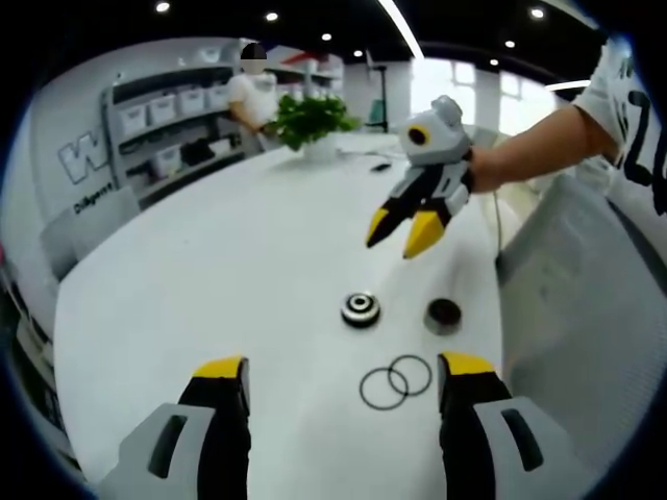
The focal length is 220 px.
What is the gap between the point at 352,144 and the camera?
4.033ft

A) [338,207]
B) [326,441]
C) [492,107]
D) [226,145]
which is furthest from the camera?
[492,107]

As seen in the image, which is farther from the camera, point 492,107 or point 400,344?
point 492,107

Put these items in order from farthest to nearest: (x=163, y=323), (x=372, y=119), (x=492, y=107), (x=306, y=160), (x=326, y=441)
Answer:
(x=492, y=107)
(x=372, y=119)
(x=306, y=160)
(x=163, y=323)
(x=326, y=441)

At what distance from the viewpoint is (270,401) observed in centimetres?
16.5

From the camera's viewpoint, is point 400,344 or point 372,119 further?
point 372,119

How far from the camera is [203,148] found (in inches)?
73.58

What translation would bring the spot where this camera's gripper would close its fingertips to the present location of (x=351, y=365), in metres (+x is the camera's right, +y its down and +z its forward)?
(0.009, 0.047, 0.080)

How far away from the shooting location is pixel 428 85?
11.367 ft

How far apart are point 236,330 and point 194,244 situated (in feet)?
0.911

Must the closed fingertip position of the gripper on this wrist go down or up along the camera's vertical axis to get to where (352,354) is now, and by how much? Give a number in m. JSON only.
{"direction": "down", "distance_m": 0.040}

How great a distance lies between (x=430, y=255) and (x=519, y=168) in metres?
0.194

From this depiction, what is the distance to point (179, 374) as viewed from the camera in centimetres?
17.5

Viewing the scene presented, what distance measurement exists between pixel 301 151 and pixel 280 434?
127.6 cm

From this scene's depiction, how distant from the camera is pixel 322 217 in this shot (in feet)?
1.464

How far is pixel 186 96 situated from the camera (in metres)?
1.277

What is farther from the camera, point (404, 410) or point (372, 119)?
point (372, 119)

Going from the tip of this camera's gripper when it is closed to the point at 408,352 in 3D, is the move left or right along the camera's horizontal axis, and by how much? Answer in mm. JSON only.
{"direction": "right", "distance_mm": 66}

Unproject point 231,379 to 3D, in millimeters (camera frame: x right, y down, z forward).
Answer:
(-46, 53, 76)

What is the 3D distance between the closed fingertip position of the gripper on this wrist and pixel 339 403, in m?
0.087

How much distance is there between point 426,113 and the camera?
0.197m

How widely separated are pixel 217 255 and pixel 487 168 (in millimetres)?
445

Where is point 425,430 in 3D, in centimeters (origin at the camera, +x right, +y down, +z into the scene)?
(7.4, 14.9, 13.3)

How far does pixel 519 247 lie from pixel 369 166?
623mm

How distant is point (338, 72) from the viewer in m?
3.375

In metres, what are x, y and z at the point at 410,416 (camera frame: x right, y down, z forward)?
(0.061, 0.139, 0.147)

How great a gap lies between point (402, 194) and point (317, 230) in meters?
0.195
